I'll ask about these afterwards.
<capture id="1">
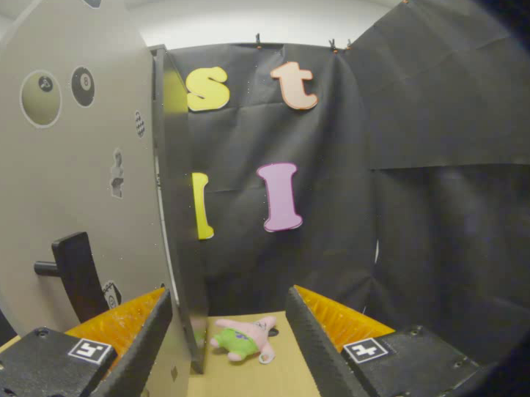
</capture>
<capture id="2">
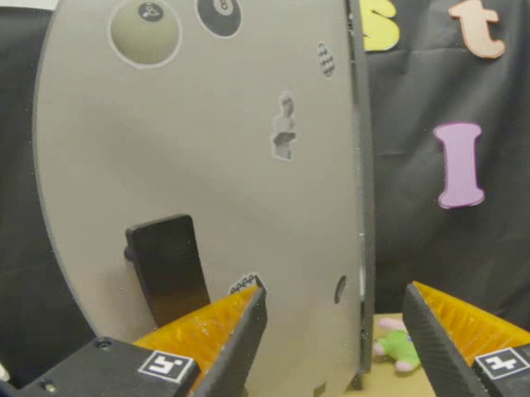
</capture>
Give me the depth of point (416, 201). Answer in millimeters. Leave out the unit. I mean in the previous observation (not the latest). 735
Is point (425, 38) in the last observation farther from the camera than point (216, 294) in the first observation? Nope.
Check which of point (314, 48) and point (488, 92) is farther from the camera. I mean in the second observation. point (488, 92)
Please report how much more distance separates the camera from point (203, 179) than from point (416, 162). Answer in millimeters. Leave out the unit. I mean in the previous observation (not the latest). 284
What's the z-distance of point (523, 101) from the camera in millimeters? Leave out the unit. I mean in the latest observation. 643
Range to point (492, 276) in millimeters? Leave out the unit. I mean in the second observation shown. 818
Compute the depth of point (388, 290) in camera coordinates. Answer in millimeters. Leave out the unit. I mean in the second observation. 991
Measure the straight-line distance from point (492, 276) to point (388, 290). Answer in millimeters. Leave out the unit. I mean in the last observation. 404
